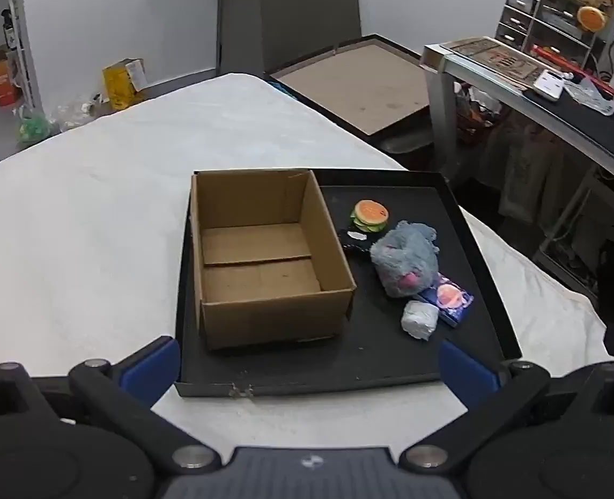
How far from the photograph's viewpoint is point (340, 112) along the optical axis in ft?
2.771

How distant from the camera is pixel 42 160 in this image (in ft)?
2.092

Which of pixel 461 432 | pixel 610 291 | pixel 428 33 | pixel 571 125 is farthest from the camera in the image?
pixel 428 33

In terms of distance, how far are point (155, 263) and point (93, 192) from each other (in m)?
0.207

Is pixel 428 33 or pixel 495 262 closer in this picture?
pixel 495 262

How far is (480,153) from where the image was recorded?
1035 mm

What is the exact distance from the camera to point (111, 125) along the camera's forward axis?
2.396 feet

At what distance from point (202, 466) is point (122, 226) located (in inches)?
21.76

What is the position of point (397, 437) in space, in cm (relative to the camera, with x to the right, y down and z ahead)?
(9.5, 19.8, 38.2)

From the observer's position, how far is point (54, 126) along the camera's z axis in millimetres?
1351

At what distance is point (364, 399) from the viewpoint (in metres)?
0.410

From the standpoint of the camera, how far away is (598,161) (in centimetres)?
46.0

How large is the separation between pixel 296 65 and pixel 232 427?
2.803 ft

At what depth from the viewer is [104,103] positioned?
147.9 cm

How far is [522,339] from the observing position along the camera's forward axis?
1.565 feet

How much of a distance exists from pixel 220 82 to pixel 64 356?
0.707 meters

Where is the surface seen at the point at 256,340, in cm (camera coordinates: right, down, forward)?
(-5.3, 9.5, 40.9)

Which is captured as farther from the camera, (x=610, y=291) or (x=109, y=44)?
(x=109, y=44)

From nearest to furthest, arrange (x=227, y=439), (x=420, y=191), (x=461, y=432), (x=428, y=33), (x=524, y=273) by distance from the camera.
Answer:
(x=461, y=432) → (x=227, y=439) → (x=524, y=273) → (x=420, y=191) → (x=428, y=33)

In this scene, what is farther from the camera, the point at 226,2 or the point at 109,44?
the point at 226,2

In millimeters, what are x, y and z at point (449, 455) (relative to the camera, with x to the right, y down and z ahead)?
(25, 37, 61)

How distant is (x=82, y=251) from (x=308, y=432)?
38.9cm

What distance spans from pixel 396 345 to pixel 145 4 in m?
1.672
